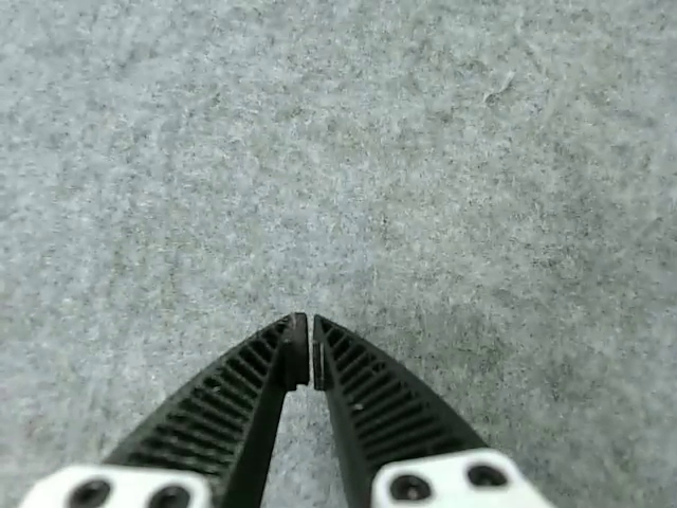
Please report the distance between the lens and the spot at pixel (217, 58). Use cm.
19.4 centimeters

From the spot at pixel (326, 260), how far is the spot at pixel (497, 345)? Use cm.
6.1 centimeters

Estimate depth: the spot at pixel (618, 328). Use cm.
15.0 centimeters

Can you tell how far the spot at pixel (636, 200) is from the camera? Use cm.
16.2 centimeters

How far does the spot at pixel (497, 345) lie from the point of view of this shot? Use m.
0.152 meters

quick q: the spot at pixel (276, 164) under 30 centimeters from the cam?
Yes

